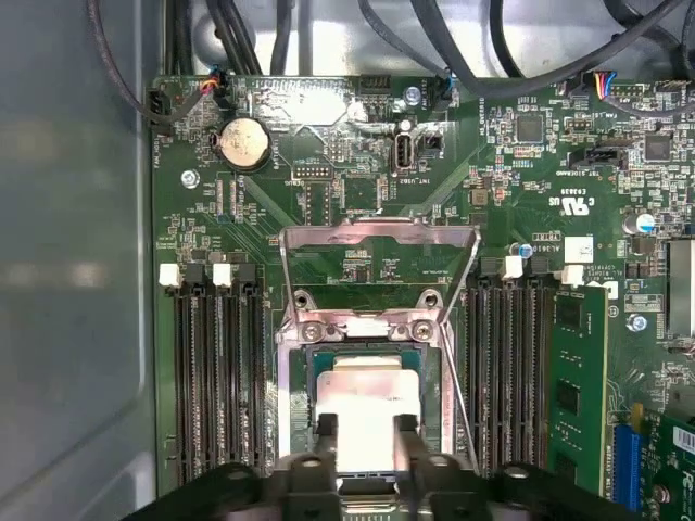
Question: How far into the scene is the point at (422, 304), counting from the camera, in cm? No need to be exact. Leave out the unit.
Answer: 19

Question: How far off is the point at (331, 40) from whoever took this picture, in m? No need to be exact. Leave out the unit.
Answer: 0.20

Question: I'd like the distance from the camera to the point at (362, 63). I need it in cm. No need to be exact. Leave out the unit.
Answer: 20

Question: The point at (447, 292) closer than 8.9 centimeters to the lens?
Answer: Nope.

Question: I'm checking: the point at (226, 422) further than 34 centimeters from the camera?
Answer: Nope.

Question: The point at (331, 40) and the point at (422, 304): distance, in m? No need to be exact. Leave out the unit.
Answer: 0.13

